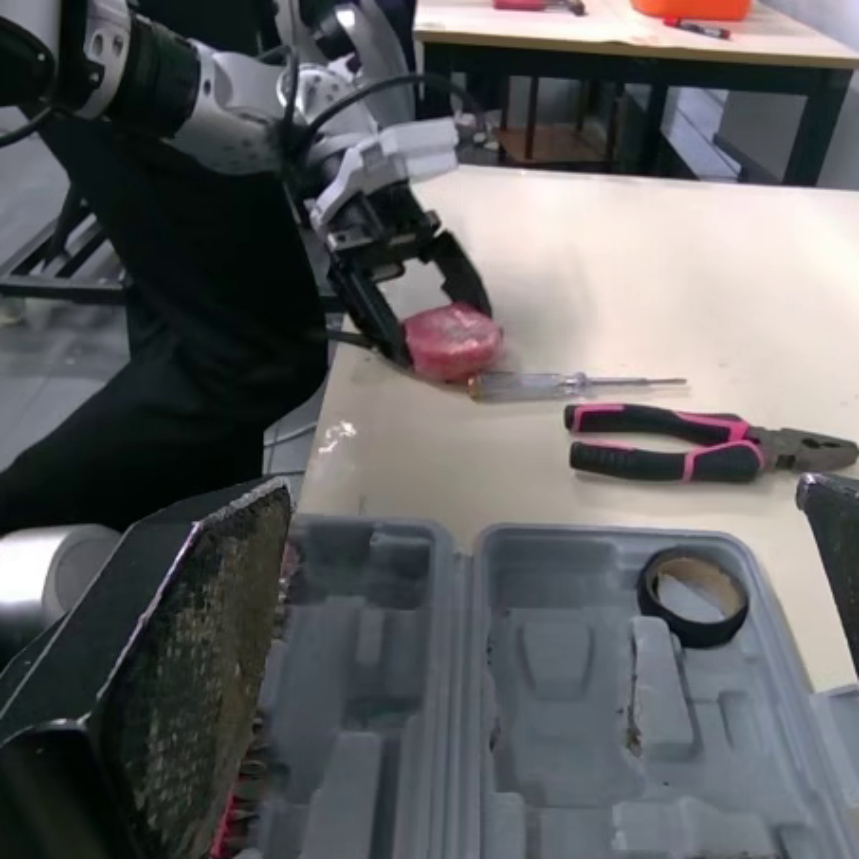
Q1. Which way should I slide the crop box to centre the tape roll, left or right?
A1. Right.

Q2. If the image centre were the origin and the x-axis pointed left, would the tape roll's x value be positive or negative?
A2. Negative.

